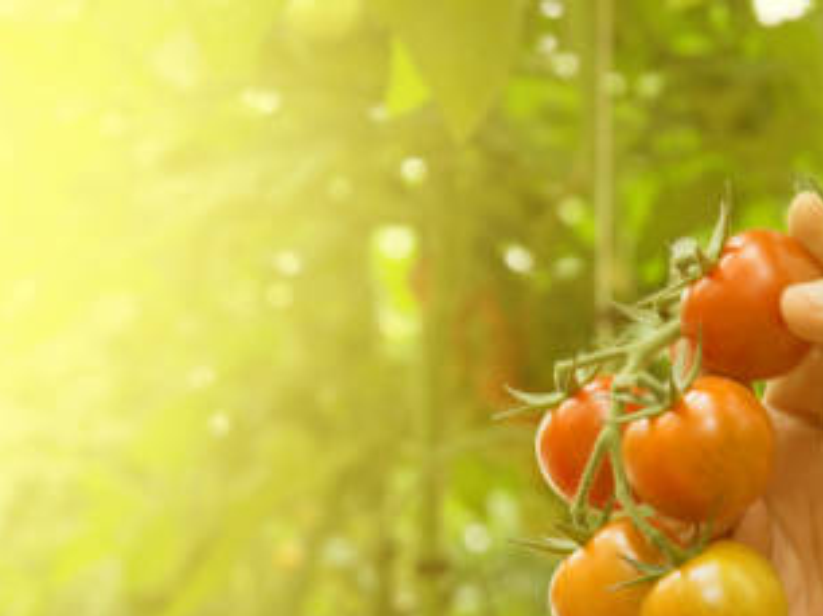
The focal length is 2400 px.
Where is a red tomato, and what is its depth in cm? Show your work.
Position in the image: (749, 305)
Edges: (727, 375), (773, 232)
Apparent span = √((773 - 727)² + (375 - 232)²) = 150 px
True span ≈ 5.4 cm
Depth = focal length × true span / apparent span = 2400 × 5.4 / 150 = 86.4 cm
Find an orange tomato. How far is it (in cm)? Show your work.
Position in the image: (703, 453)
Edges: (638, 496), (767, 412)
Apparent span = √((767 - 638)² + (496 - 412)²) = 154 px
True span ≈ 5.5 cm
Depth = focal length × true span / apparent span = 2400 × 5.5 / 154 = 85.7 cm
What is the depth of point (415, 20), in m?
1.065
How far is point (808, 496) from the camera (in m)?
1.035
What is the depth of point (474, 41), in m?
1.075
